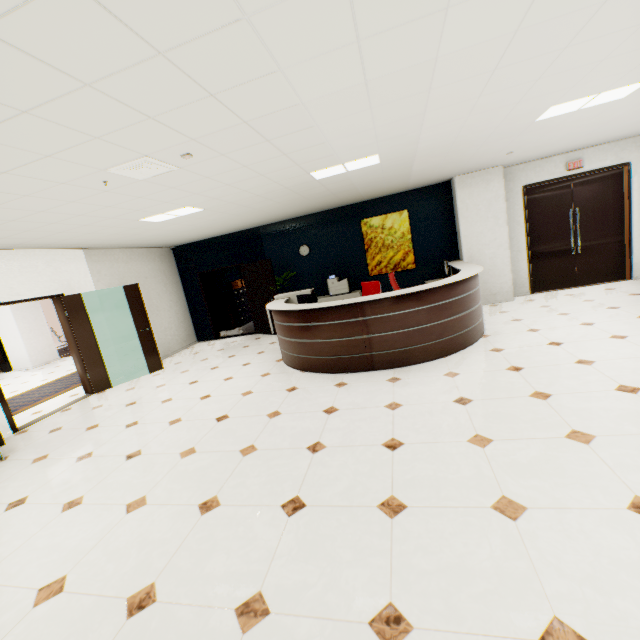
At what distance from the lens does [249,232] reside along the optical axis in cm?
898

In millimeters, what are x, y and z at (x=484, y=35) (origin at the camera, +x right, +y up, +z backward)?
(1077, 1863, -2096)

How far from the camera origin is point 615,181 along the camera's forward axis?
22.9 feet

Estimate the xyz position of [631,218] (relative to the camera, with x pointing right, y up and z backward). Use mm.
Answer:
(6791, 2213, -6977)

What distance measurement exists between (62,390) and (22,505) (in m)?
5.21

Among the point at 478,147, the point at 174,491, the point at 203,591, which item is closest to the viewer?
the point at 203,591

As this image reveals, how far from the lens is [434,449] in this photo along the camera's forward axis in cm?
280

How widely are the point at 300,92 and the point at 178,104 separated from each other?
2.83ft

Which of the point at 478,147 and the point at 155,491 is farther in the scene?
the point at 478,147

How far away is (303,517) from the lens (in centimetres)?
234

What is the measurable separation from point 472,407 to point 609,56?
336 centimetres

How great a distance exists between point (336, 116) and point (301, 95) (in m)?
0.58

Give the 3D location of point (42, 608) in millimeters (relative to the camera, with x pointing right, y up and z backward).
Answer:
(-1760, -1830, -2029)

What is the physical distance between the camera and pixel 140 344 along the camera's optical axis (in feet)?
23.9

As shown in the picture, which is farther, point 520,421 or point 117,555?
point 520,421

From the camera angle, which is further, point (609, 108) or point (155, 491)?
point (609, 108)

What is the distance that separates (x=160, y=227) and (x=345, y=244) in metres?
4.39

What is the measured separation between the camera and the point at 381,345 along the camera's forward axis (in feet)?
15.6

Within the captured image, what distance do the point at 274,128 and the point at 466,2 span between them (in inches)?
64.6

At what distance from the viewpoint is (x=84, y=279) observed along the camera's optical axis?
6.83 m

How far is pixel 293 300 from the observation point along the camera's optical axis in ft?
23.0

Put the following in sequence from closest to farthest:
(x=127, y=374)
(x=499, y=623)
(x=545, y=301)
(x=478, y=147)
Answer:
1. (x=499, y=623)
2. (x=478, y=147)
3. (x=545, y=301)
4. (x=127, y=374)

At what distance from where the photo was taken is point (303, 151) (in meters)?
3.60
